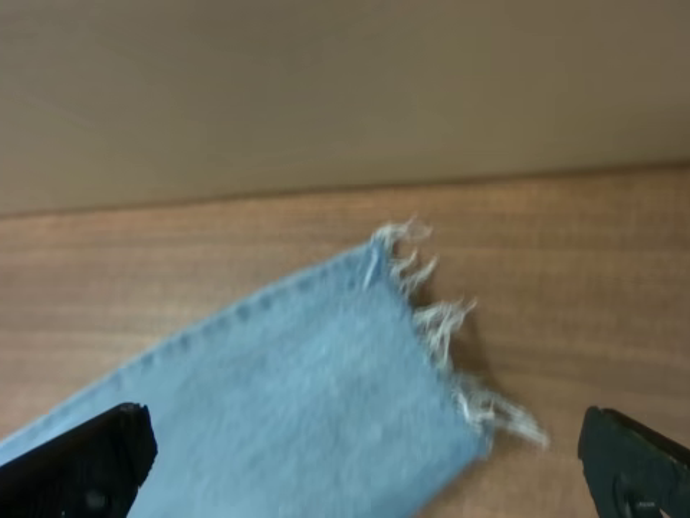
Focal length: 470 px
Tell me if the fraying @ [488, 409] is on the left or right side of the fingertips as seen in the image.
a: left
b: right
b
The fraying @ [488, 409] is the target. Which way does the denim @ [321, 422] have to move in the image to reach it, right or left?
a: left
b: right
b
